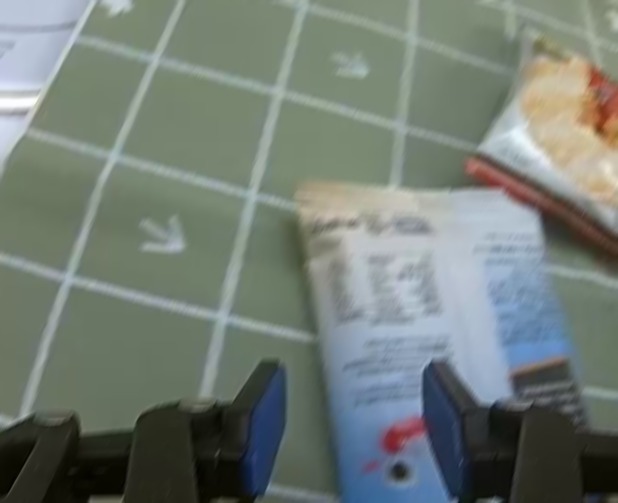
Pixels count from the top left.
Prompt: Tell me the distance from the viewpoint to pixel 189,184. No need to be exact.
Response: 22 cm.

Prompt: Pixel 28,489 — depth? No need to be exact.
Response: 7 cm.

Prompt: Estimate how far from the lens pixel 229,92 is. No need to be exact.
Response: 24 cm.

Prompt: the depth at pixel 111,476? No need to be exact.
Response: 9 cm.

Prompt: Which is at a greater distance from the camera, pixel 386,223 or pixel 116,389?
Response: Pixel 386,223.

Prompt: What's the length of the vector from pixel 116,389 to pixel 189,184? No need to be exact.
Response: 7 cm.

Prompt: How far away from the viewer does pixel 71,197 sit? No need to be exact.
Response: 21 cm.

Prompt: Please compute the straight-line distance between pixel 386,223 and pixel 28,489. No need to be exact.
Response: 16 cm.

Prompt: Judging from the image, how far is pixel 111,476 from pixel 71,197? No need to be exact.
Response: 14 cm.

